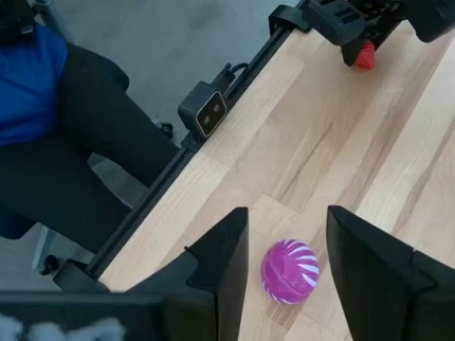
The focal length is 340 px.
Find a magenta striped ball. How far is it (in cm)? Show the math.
Location: (290, 267)
Endpoints: (290, 239), (290, 303)
Apparent size = 303 - 239 = 64 px
Physical size ~ 5.3 cm
Distance = focal length * physical size / apparent size = 340 * 5.3 / 64 = 28.2 cm
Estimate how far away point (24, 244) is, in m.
1.243
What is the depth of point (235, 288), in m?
0.078
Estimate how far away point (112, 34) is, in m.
1.651
